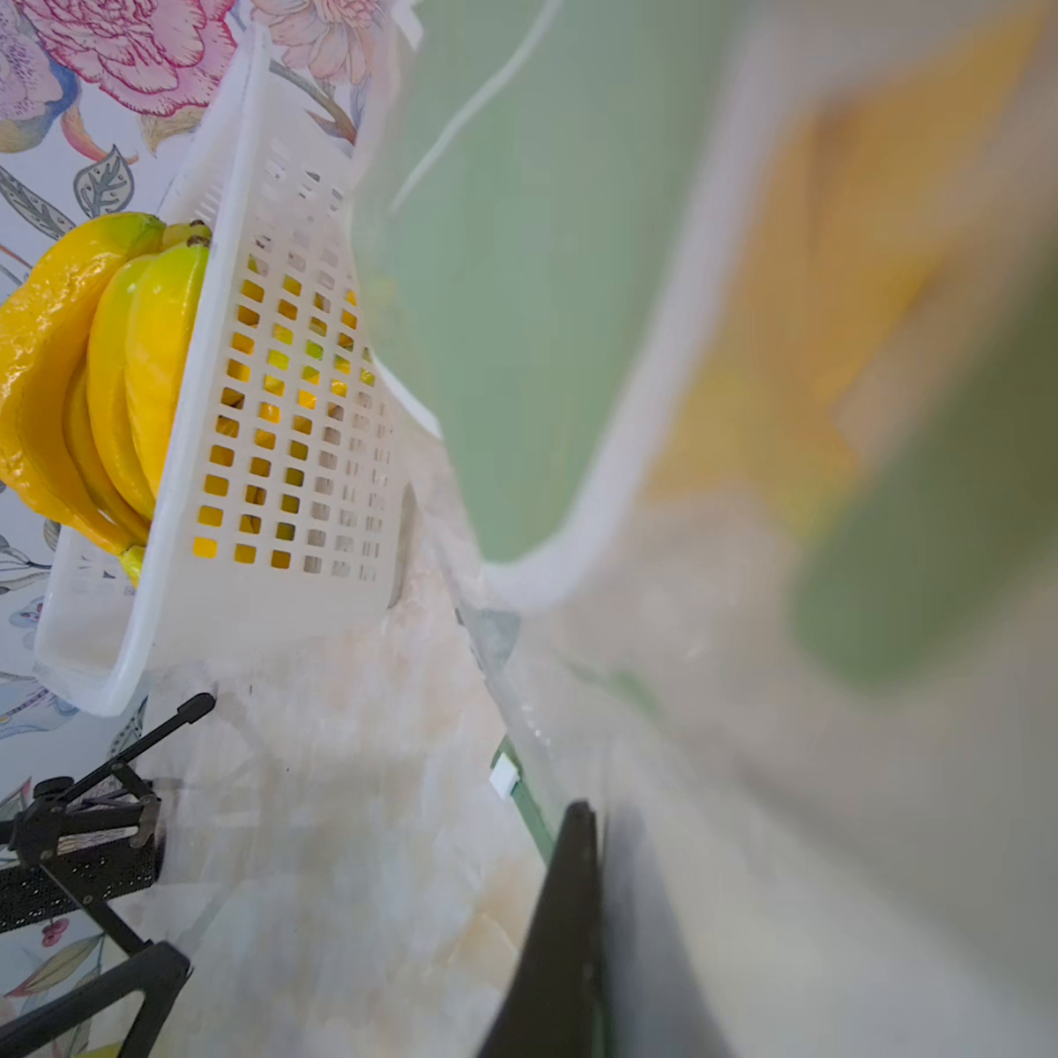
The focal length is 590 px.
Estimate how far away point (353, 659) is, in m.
0.303
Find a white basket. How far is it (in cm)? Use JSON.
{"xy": [273, 545], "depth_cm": 23.2}
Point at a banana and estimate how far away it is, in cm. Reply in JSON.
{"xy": [32, 346], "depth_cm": 30.6}
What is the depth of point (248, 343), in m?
0.229
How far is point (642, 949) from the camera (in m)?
0.066
